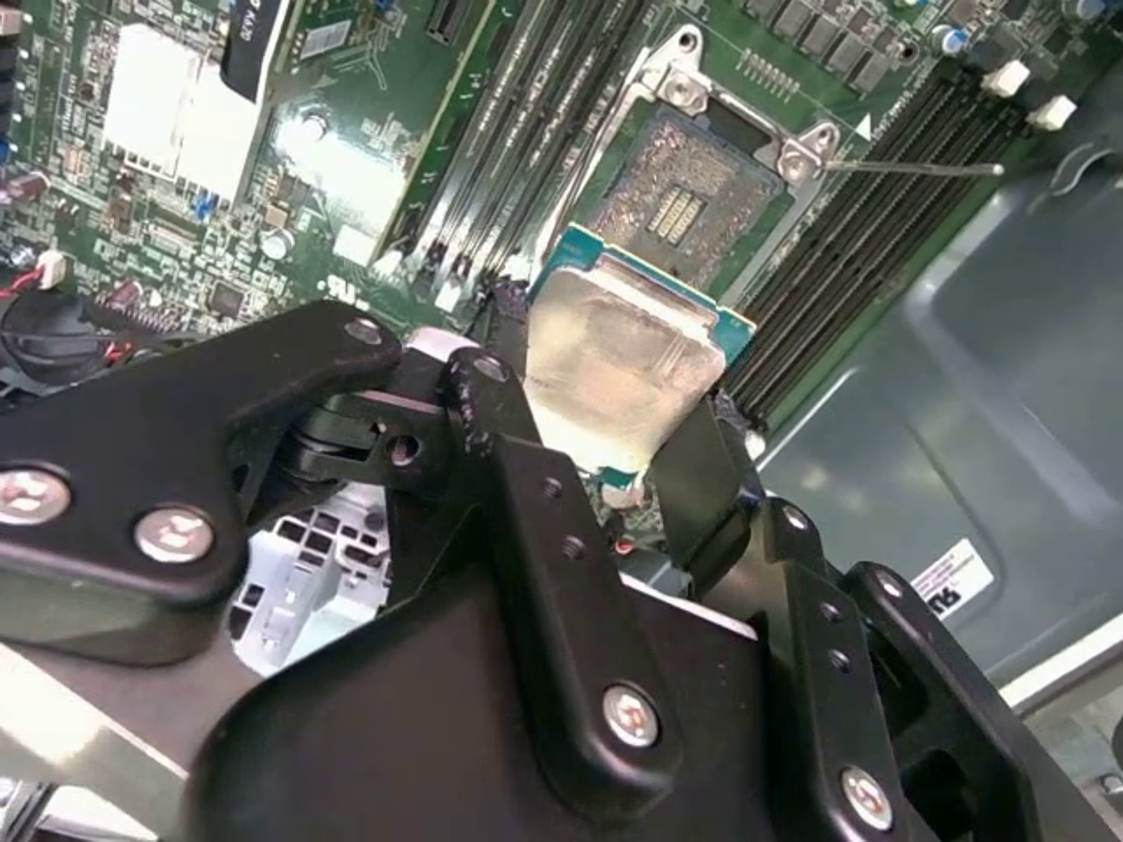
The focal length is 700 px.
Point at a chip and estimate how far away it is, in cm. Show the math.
Pixel: (625, 358)
Opposite edges: (529, 316), (690, 410)
Apparent size = sqrt((690 - 529)^2 + (410 - 316)^2) = 186 px
Real size: about 4.1 cm
Distance from the camera = focal length * real size / apparent size = 700 * 4.1 / 186 = 15.4 cm
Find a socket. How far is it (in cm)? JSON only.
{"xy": [692, 192], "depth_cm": 23.7}
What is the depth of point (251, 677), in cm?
6.2
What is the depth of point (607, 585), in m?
0.076
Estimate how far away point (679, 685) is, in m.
0.077
